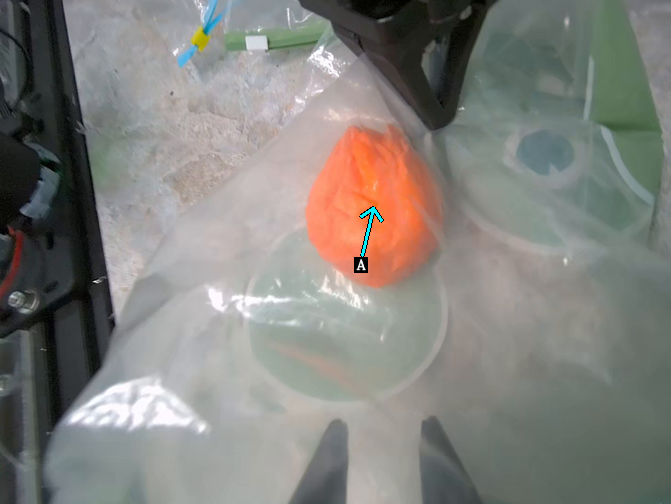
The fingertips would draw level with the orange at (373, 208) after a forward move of 0.06 m.
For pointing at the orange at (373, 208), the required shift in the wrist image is up.
